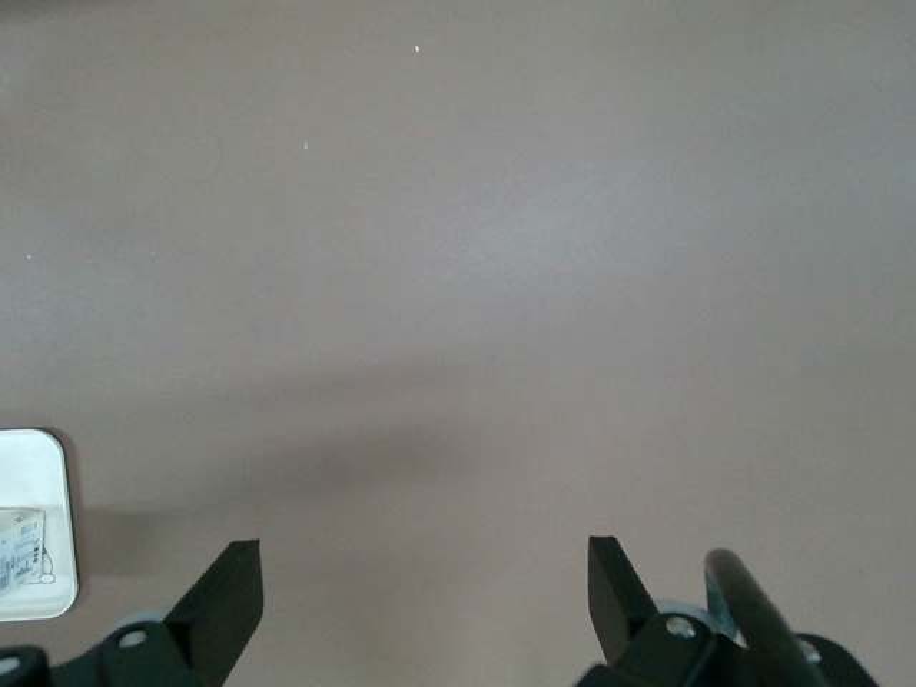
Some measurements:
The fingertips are 45.6 cm off the work surface.
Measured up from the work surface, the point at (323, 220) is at 0.0 cm.
